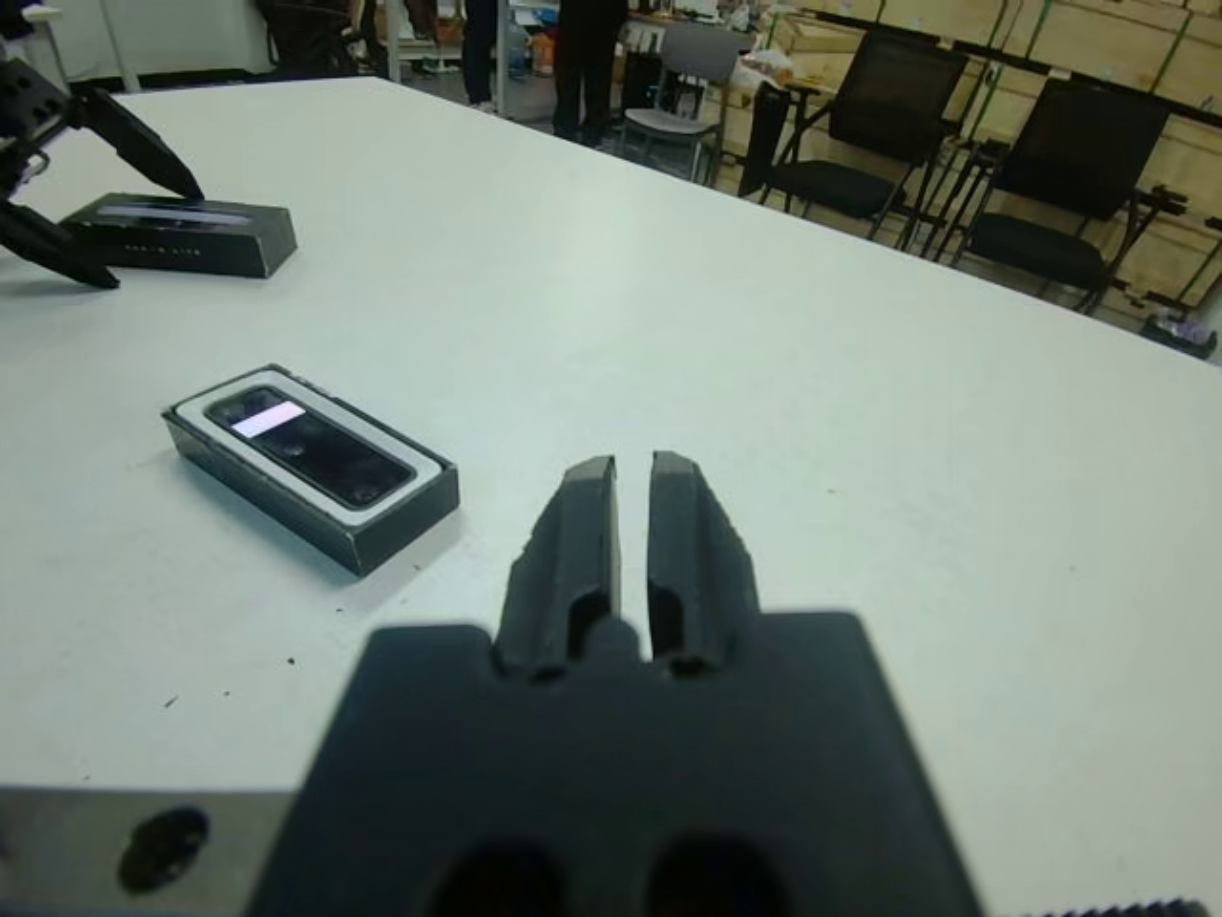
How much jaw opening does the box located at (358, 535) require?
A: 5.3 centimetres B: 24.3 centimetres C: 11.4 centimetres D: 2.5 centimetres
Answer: A: 5.3 centimetres
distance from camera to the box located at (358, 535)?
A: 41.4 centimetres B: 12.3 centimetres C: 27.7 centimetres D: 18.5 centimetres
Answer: D: 18.5 centimetres
